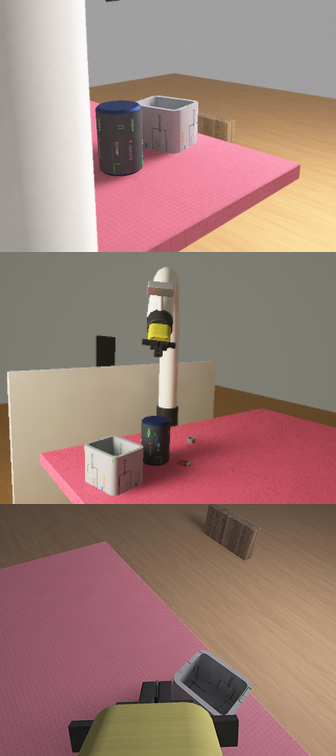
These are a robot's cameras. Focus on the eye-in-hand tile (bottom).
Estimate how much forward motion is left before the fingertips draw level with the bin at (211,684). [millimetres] around 275 millimetres
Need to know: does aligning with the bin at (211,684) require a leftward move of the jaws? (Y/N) N
